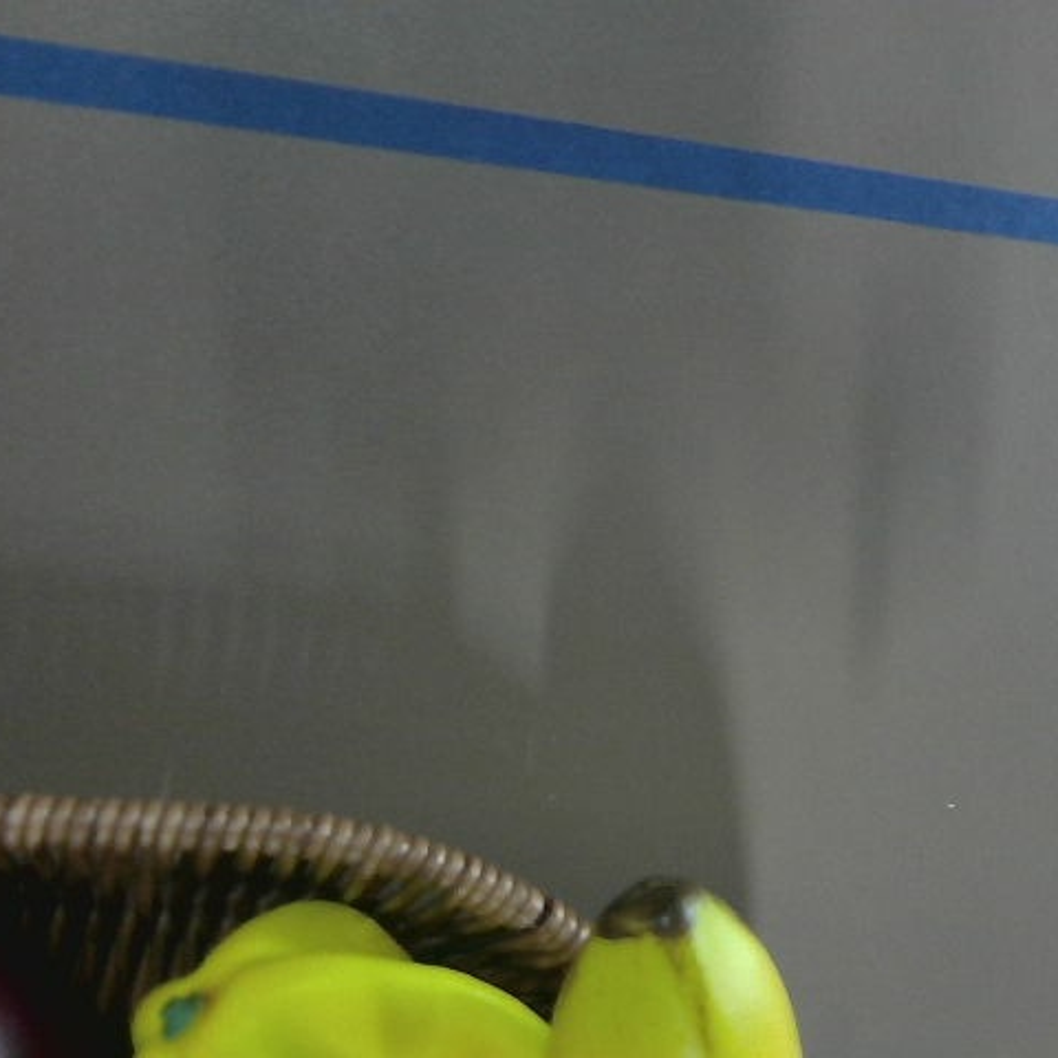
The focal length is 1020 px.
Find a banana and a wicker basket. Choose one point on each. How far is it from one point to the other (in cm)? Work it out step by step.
Banana: at (675, 979), depth ≈ 13.2 cm
Wicker basket: at (117, 891), depth ≈ 17.8 cm
Offset across the image ≈ 9.7 cm
Depth offset = 17.8 − 13.2 = 4.6 cm
Straight-line distance = √(offset across the image² + depth offset²) = √(9.7² + 4.6²) = 10.7 cm
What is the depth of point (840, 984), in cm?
24.4
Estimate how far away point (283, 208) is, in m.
0.193
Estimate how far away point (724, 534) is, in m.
0.223
